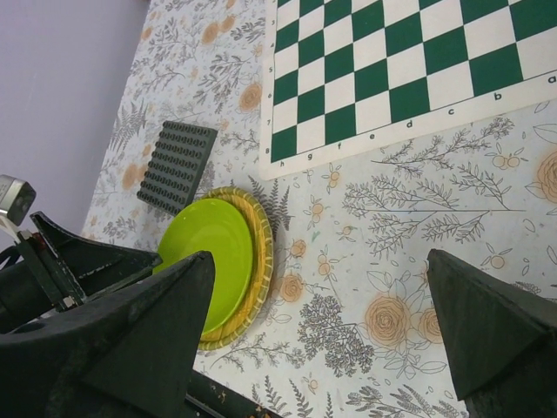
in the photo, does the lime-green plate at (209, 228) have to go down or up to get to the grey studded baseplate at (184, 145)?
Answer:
Up
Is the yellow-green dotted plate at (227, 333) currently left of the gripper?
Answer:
Yes
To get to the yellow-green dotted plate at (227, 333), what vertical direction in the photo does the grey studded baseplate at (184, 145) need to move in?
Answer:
Down
